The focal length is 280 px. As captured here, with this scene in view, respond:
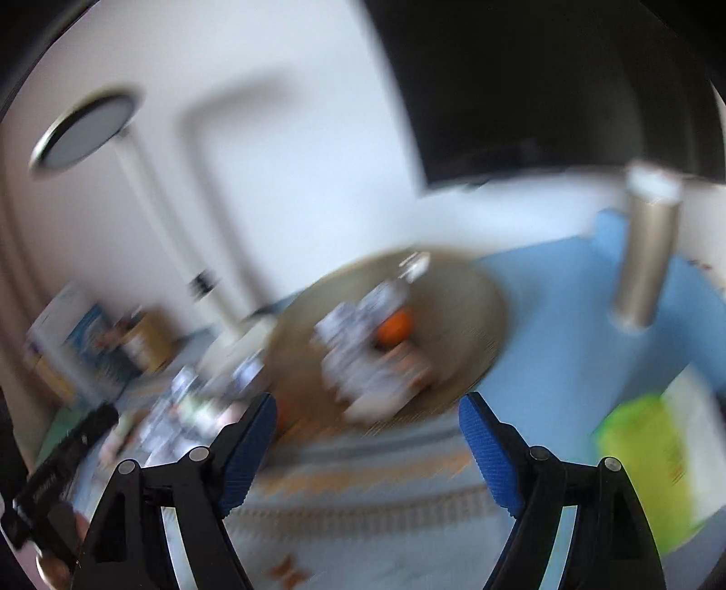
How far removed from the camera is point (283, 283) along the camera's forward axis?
1.582ft

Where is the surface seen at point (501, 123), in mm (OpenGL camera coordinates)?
(153, 224, -230)

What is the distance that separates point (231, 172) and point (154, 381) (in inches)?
18.21

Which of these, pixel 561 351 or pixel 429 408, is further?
pixel 561 351

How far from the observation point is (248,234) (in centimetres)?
42.2

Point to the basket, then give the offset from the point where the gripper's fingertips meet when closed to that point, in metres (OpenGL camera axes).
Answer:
[453,290], offset (0.106, 0.074, -0.201)

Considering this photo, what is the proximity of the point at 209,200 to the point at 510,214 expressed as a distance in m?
0.499

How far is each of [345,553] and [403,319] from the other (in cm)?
25.7

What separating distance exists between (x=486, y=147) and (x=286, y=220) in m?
0.309

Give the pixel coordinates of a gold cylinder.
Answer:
[644,263]

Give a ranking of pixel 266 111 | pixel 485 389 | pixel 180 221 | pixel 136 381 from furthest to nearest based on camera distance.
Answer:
pixel 136 381 > pixel 180 221 > pixel 266 111 > pixel 485 389

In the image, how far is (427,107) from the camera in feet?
0.748

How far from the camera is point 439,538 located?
6.59 inches

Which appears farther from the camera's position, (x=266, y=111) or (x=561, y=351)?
(x=266, y=111)

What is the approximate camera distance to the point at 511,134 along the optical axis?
0.236 m

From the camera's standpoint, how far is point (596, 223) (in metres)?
0.346

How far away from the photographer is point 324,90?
285mm

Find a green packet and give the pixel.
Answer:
[649,463]

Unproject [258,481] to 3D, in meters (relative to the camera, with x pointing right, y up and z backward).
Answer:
(-0.117, -0.174, -0.253)

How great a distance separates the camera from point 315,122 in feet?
1.039
